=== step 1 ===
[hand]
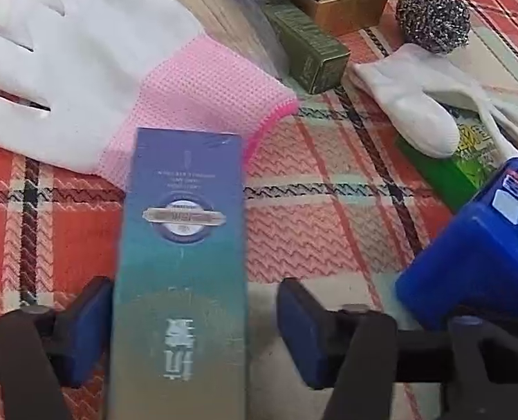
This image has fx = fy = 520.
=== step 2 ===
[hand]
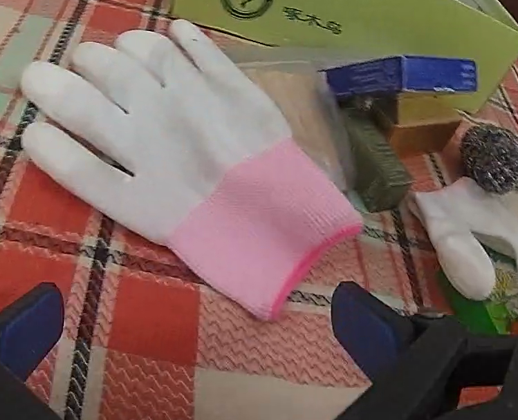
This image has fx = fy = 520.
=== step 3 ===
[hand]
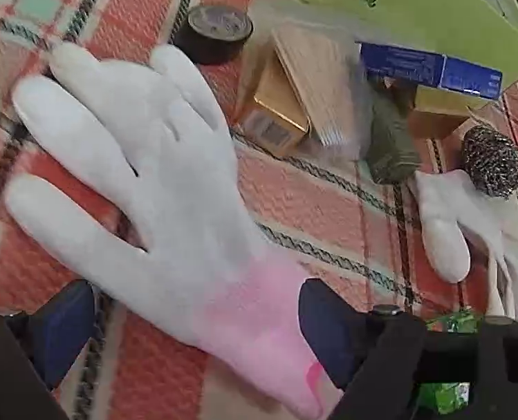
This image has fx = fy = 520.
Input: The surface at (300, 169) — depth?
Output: 0.26 m
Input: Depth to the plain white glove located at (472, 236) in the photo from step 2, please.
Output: 0.26 m
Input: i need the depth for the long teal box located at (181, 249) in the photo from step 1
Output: 0.14 m
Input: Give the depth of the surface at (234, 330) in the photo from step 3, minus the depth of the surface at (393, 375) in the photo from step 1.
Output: 0.10 m
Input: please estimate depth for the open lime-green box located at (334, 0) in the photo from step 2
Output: 0.33 m
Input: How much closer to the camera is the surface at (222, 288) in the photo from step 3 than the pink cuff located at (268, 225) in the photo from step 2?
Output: 0.03 m
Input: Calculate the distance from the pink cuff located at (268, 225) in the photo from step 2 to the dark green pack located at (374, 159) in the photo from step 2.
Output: 0.09 m
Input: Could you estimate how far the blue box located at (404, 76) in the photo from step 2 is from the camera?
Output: 0.23 m
